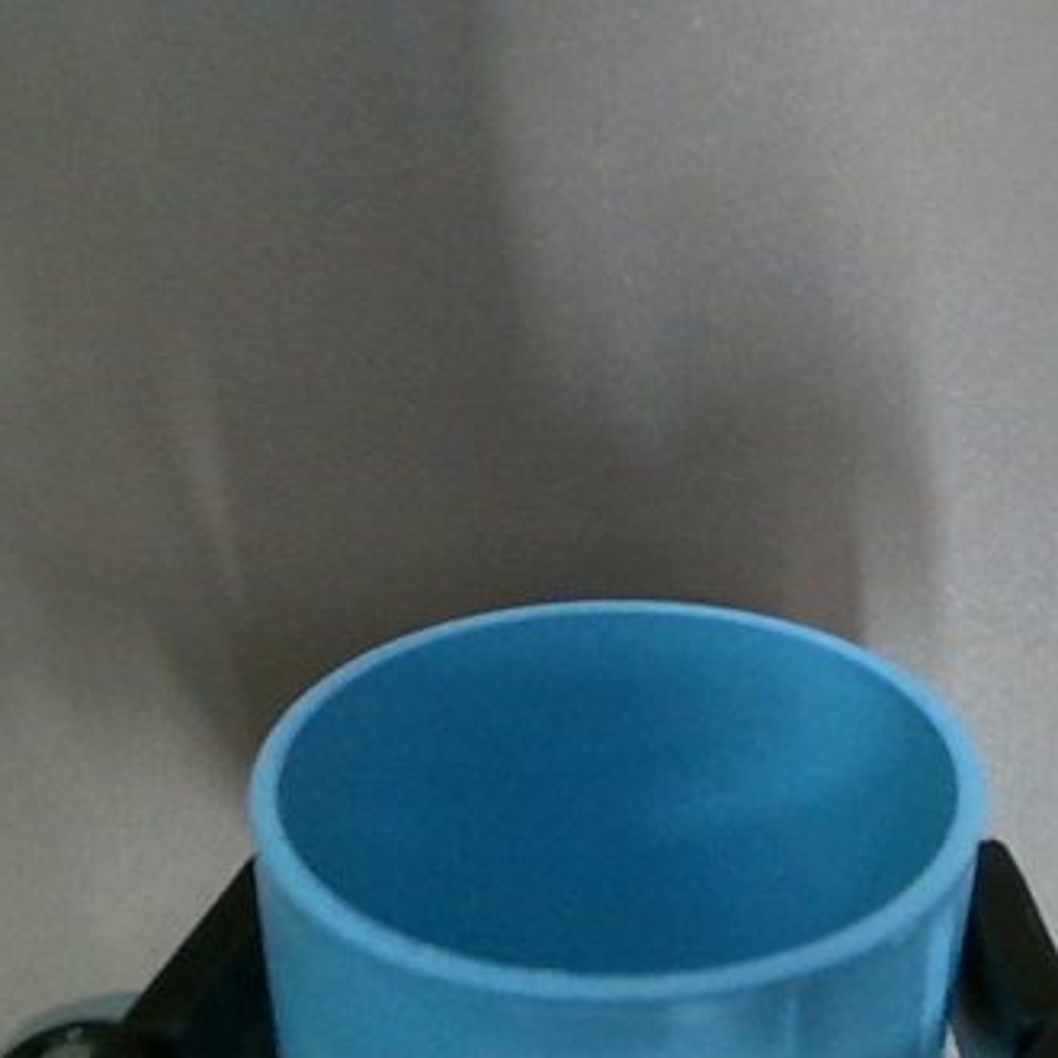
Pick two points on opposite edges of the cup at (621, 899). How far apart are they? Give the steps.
Actual size: about 6.8 cm
Opposite edges: (261, 899), (966, 899)
Size in pixels = 966 - 261 = 705 px
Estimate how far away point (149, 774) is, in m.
0.17
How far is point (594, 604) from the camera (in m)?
0.17
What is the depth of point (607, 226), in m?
0.16
